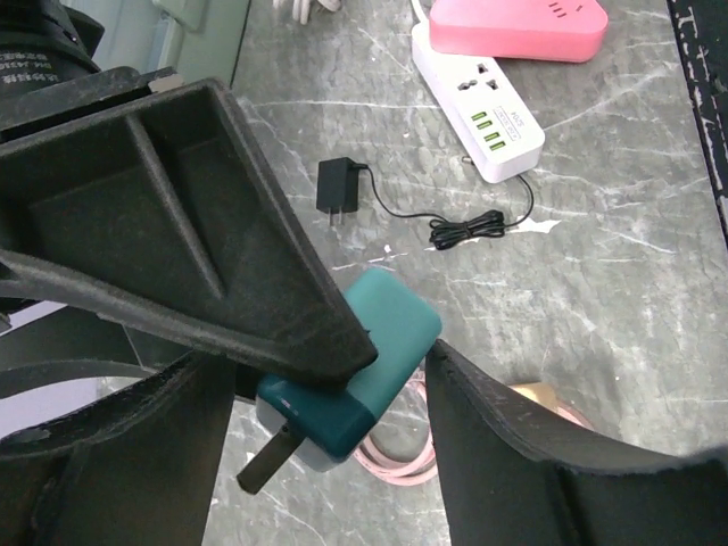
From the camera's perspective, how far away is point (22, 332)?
0.499 ft

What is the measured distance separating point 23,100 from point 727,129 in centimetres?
41.4

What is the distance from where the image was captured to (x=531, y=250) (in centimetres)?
40.2

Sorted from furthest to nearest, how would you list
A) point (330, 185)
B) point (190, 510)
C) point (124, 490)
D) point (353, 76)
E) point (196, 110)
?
point (353, 76) > point (330, 185) > point (196, 110) > point (190, 510) > point (124, 490)

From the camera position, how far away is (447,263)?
0.435 meters

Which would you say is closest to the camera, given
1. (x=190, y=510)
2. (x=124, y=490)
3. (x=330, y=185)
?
(x=124, y=490)

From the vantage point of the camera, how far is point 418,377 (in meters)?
0.417

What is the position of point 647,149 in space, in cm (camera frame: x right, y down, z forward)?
(21.3, -9.3, 37.2)

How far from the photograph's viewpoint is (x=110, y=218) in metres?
0.115

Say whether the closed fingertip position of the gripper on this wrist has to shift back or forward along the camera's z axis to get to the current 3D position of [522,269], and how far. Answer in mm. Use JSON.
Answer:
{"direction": "forward", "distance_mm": 254}

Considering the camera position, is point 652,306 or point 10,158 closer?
point 10,158

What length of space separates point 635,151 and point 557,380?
183 mm

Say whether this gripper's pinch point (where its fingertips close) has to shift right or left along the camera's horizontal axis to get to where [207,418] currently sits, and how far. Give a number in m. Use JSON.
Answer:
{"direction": "left", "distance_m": 0.024}

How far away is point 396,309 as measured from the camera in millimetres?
121

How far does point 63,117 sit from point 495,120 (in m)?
0.337

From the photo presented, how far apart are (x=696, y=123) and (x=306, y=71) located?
0.380 m

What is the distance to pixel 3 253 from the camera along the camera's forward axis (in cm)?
9.8

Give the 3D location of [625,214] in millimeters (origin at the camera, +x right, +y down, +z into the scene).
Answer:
(196, -44, 372)

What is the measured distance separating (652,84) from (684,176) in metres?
0.077

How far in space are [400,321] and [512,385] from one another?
305 mm

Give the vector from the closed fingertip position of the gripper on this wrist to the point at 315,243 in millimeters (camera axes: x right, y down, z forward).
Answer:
(-41, -48, 359)

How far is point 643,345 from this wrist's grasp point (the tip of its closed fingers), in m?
0.295

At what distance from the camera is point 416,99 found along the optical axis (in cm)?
47.6

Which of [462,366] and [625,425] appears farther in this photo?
[625,425]

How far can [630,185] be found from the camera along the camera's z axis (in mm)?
373

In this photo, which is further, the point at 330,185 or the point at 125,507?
the point at 330,185

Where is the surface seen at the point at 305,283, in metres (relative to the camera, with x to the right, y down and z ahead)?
(-0.013, 0.002, 0.111)
